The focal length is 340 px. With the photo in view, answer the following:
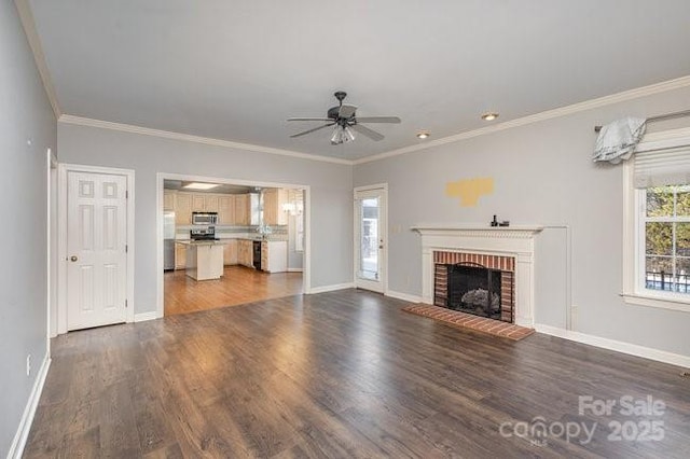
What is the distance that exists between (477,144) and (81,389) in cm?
528

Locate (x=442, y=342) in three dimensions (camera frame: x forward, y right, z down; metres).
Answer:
(3.87, 1.11, 1.28)

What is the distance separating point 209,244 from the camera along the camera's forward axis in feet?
26.5

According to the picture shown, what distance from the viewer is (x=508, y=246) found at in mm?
4559

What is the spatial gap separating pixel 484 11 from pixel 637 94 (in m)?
2.42

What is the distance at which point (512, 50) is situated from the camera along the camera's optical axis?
268 cm

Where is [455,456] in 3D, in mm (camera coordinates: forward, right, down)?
(1979, 645, 1324)

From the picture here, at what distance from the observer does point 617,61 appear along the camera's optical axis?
288 cm

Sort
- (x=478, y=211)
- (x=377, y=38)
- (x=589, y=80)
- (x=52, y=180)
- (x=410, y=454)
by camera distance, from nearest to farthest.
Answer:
(x=410, y=454)
(x=377, y=38)
(x=589, y=80)
(x=52, y=180)
(x=478, y=211)

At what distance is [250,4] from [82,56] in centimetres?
167

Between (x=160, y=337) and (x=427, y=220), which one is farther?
(x=427, y=220)

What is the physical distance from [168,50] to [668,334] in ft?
17.0

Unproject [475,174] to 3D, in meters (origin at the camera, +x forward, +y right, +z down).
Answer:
(4.97, 1.92, -0.81)

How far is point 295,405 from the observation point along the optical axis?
2527 millimetres

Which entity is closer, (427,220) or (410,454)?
(410,454)

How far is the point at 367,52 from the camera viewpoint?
271 centimetres

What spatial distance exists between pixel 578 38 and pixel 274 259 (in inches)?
319

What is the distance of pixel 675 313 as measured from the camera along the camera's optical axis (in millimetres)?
3258

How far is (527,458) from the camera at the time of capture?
1.96m

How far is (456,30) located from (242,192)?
956 cm

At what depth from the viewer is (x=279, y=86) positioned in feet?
11.0

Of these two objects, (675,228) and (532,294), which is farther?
(532,294)

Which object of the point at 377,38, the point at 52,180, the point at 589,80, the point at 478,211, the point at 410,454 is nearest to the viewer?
the point at 410,454
